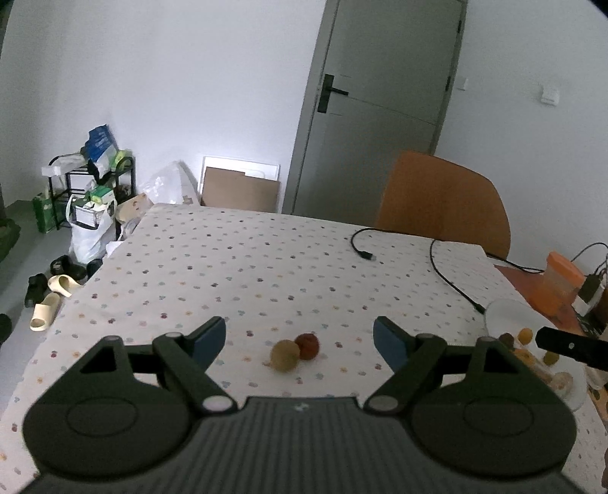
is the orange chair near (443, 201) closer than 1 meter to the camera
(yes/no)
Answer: Yes.
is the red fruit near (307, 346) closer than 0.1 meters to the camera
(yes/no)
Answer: No.
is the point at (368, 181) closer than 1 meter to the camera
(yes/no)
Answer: No.
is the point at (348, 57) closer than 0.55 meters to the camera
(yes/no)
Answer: No.
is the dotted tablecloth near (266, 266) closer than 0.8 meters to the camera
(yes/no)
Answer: Yes.
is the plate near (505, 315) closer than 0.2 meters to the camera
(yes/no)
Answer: No.
